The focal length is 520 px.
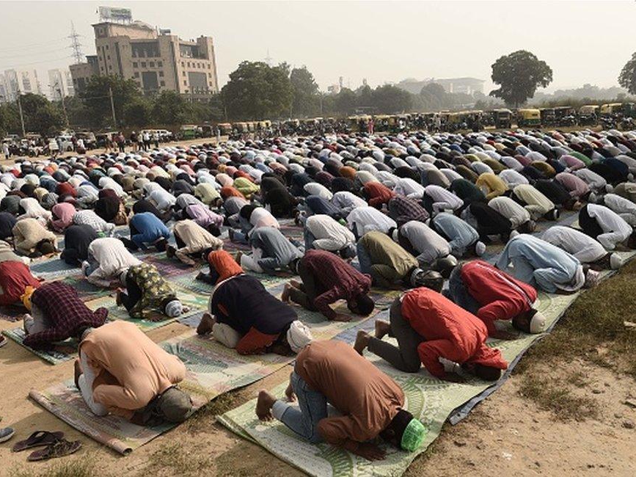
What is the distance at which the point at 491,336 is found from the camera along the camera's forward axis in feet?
15.8

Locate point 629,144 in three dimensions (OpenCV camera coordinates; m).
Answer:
(8.93, -2.70, 14.73)

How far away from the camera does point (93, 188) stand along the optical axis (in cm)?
1218

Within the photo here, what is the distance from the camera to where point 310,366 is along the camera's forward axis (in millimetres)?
3229

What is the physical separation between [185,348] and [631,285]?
4847 millimetres

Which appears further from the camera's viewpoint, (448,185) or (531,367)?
(448,185)

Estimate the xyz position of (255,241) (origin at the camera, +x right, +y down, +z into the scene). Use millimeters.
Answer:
(-833, 44, 7006)

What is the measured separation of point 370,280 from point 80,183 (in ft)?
32.6

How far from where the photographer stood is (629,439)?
11.1ft

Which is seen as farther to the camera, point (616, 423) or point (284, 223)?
point (284, 223)

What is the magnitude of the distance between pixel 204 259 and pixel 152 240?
1.16 metres

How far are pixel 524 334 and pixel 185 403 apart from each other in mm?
3083

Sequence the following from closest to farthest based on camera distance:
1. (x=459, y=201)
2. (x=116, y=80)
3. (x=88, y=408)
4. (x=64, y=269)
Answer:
(x=88, y=408), (x=64, y=269), (x=459, y=201), (x=116, y=80)

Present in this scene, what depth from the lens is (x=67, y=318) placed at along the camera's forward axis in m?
4.80

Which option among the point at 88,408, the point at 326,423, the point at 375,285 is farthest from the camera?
the point at 375,285

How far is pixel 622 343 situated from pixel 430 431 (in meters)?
2.23

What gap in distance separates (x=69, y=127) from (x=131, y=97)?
7989 mm

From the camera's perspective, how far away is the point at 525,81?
6230cm

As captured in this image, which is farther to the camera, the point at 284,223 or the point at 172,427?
the point at 284,223

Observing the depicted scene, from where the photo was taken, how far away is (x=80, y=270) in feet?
24.9

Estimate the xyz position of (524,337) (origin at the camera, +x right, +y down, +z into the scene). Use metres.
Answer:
(1.89, 0.91, 4.75)

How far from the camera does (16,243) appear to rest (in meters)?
8.47

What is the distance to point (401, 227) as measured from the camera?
7.04m
